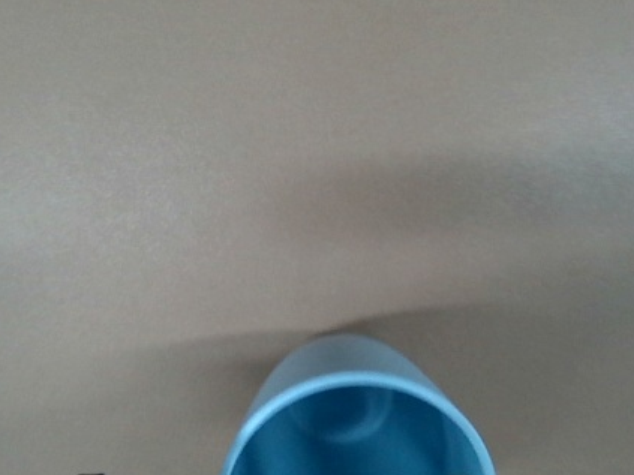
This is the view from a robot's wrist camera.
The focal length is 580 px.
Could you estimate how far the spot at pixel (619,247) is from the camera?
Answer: Approx. 25.3 cm.
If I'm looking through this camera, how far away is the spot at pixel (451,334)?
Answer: Approx. 25.3 cm.
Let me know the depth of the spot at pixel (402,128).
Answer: Approx. 24.7 cm.
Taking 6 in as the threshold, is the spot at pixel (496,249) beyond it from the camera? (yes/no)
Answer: Yes.
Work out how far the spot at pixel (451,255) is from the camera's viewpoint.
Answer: Approx. 25.1 cm.
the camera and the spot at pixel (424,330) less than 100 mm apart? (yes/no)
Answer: No.
